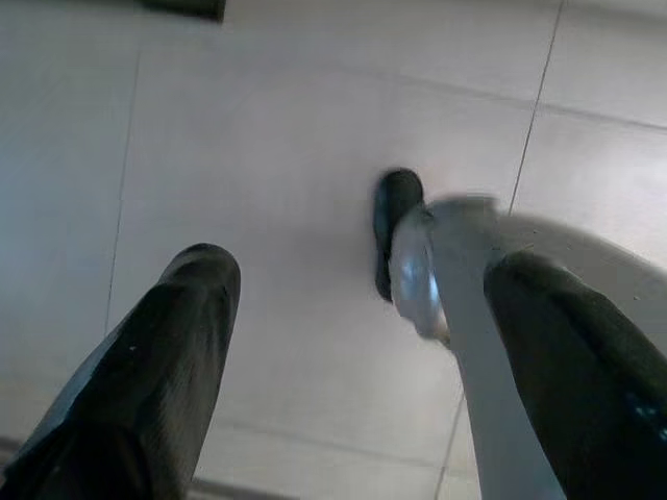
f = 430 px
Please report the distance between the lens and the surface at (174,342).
6.4 centimeters.

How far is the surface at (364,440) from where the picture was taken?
66.5 centimeters.

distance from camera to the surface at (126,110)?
59.8 centimeters.

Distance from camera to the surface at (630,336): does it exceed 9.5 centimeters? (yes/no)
No.

